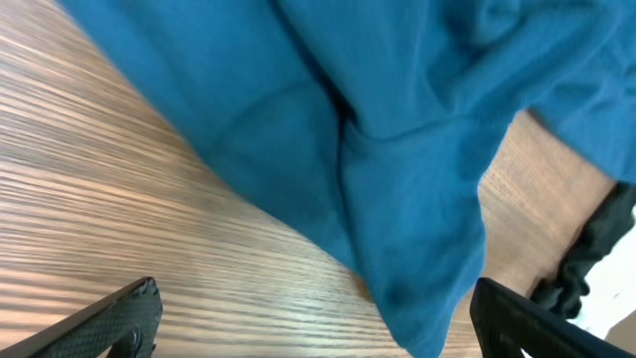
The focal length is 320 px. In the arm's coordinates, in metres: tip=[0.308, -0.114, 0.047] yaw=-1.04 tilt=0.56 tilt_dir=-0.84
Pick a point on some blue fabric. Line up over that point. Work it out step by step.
Blue fabric: at (343, 100)
Where the gripper would land: (244, 213)
Error right in the image ≈ 0.052 m
Error up in the image ≈ 0.047 m
Image right, in the arm's axes = (cos(yaw), sin(yaw)) = (cos(-1.04), sin(-1.04)) = (0.506, -0.862)
Image up, in the arm's axes = (-sin(yaw), cos(yaw)) = (0.862, 0.506)
Move = error right × image right + error up × image up = 0.052 × (0.506, -0.862) + 0.047 × (0.862, 0.506) = (0.067, -0.021) m
Target = tip + move = (0.308, -0.114) + (0.067, -0.021) = (0.375, -0.135) m
Distance to move = √(0.067² + (-0.021)²) = 0.070 m
Lined up already (within 0.02 m)? 0.070 ≥ 0.02, so no
